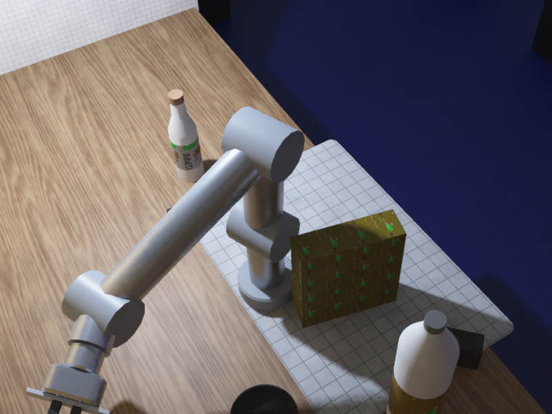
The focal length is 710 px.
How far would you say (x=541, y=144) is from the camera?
2.610 meters

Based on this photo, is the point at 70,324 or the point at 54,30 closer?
the point at 70,324

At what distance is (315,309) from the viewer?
1294mm

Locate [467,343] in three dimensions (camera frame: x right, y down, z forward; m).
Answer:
(0.331, 0.236, 1.230)

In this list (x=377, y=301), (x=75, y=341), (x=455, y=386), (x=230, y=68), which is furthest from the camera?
(x=230, y=68)

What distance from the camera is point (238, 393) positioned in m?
1.253

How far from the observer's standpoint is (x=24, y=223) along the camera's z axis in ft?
5.018

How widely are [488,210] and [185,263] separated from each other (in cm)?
133.9

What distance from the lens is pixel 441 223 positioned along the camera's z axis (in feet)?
7.845

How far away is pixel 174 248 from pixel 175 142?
1.437ft

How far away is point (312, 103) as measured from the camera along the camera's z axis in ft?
9.221

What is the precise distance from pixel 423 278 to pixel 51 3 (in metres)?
1.154

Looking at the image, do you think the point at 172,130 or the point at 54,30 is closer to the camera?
the point at 172,130

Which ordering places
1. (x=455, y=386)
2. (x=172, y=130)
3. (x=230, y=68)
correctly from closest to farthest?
(x=455, y=386)
(x=172, y=130)
(x=230, y=68)

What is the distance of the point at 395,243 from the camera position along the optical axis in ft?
3.984

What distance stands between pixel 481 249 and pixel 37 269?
144.4 centimetres

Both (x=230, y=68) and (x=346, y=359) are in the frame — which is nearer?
(x=346, y=359)

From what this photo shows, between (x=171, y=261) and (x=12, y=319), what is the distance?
1.471 feet

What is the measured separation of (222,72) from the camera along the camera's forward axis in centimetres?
182.9

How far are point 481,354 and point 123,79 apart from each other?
1.126 metres

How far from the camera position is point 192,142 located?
1.502 meters

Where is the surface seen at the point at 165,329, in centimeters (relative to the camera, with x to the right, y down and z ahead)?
(-20.9, 23.2, 134.4)

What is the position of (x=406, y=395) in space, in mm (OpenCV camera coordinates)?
(198, 287, 1081)
